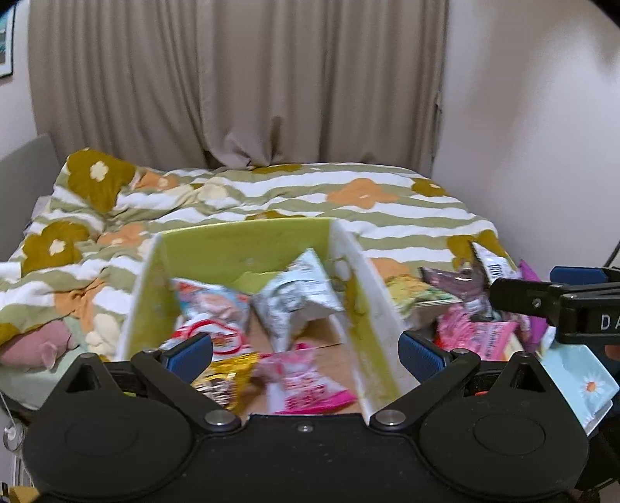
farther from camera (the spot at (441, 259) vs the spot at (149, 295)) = The spot at (441, 259).
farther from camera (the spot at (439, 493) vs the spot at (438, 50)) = The spot at (438, 50).
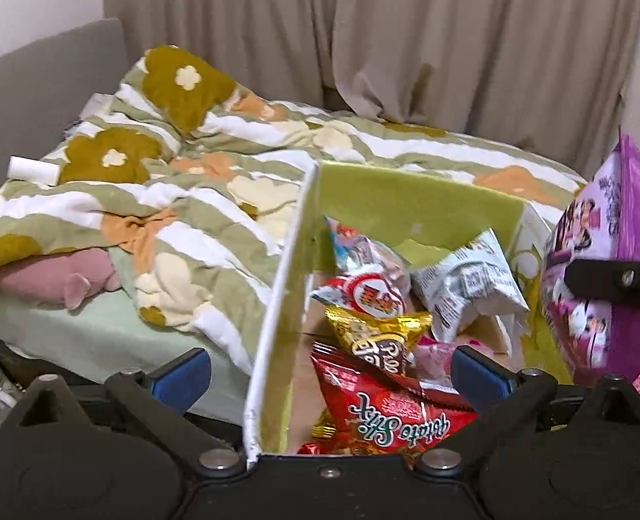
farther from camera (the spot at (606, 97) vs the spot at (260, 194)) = The spot at (606, 97).
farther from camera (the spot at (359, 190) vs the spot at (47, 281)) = The spot at (47, 281).
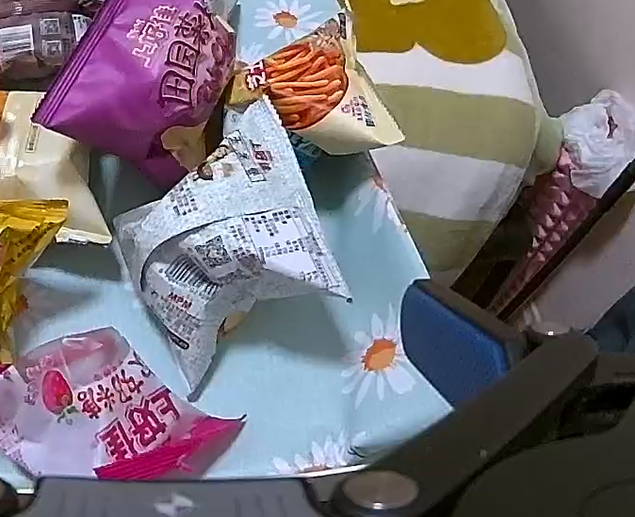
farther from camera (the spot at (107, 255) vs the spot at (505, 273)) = The spot at (505, 273).
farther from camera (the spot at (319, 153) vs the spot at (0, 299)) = The spot at (319, 153).
